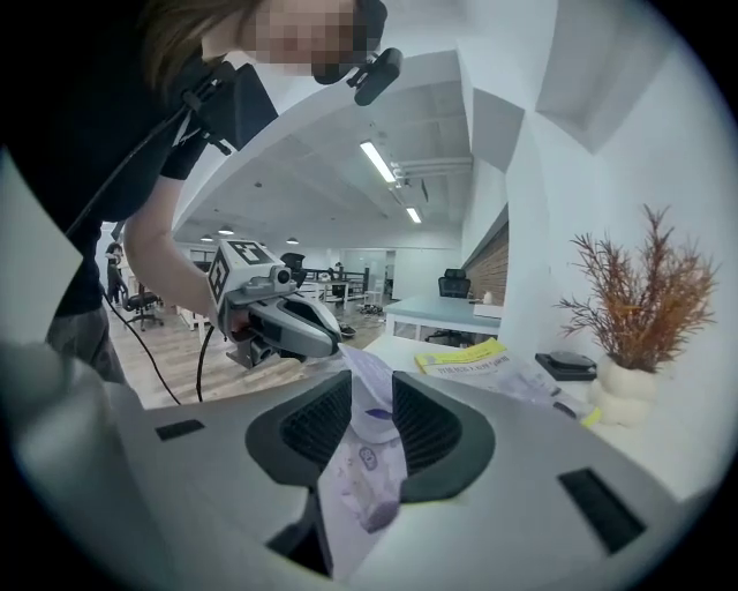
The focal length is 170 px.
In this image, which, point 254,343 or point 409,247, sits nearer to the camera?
point 254,343

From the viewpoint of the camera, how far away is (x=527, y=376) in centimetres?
21.8

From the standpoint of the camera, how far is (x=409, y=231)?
4997 mm

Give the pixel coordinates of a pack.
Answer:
(373, 468)

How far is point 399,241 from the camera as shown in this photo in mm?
5024

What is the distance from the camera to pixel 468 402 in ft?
0.20

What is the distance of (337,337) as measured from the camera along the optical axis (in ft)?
0.57

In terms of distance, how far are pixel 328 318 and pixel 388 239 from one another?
5114 millimetres

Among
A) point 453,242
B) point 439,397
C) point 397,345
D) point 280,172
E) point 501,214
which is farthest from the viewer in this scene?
point 453,242

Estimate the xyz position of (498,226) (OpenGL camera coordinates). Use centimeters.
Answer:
(107.3, 52.2, -126.6)

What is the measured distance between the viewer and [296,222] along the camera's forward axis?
512.7cm

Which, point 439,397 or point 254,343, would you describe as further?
point 254,343

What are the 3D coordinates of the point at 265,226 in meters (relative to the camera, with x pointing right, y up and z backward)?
(-3.617, 2.046, -5.149)

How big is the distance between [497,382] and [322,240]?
5.45m

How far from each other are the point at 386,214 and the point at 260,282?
5458 millimetres

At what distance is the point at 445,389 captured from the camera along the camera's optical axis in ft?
0.25

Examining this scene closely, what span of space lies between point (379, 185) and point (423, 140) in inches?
62.60

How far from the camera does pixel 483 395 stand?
0.06m
